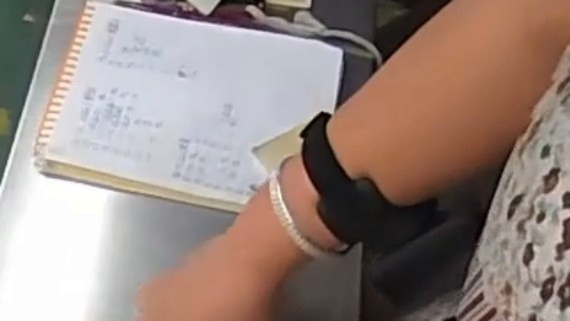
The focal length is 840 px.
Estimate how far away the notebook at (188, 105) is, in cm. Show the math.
Opposite edges: (65, 56), (330, 109)
Physical size ≈ 20.9 cm
Apparent size = √((330 - 65)² + (109 - 56)²) = 270 px
Distance = focal length · physical size / apparent size = 840 · 20.9 / 270 = 65.0 cm
